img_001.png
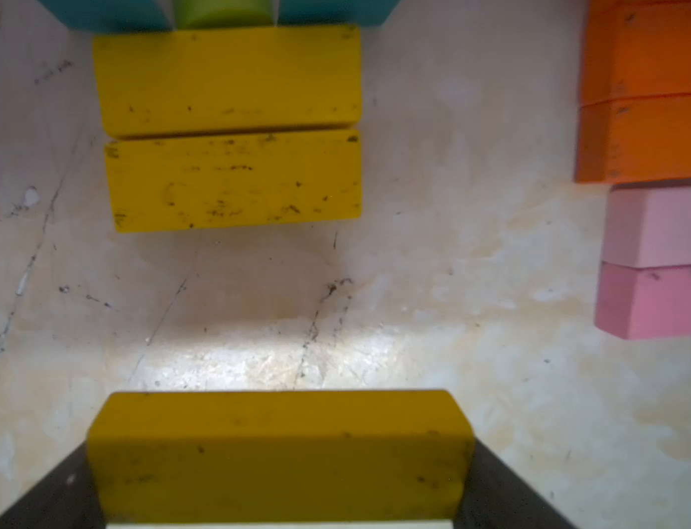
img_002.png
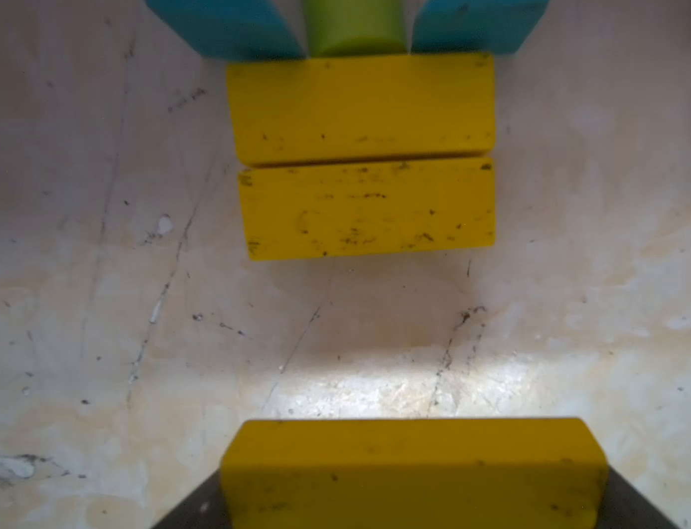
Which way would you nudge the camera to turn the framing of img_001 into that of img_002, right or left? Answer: left
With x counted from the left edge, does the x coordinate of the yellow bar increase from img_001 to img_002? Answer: yes
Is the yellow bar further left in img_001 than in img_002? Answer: yes
